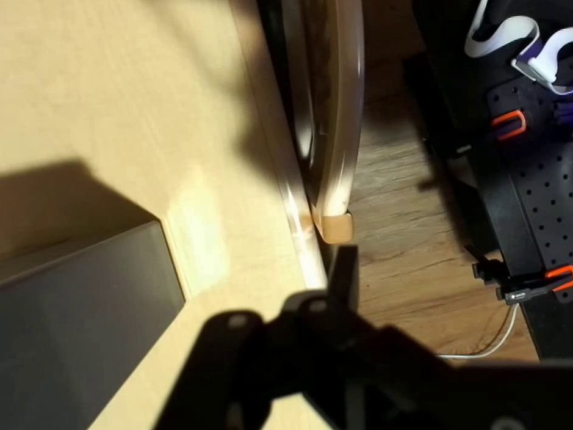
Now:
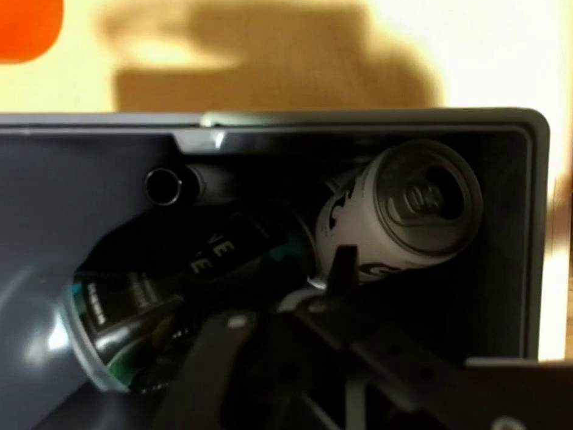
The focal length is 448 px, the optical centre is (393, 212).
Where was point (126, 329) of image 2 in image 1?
out of view
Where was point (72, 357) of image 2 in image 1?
out of view
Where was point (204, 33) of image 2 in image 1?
out of view
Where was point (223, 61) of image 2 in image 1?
out of view
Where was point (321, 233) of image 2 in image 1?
out of view
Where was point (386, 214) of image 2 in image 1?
out of view
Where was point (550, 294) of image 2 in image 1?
hidden
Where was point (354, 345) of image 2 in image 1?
on the gripper
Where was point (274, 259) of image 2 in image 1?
out of view
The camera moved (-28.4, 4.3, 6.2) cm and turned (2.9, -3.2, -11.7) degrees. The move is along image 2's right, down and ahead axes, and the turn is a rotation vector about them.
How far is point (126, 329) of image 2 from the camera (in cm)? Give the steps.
In image 1: out of view, so can't triangulate
Depth by eye ≈ 19.1 cm
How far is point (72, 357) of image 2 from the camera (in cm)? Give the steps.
In image 1: out of view, so can't triangulate
Depth by eye ≈ 22.6 cm
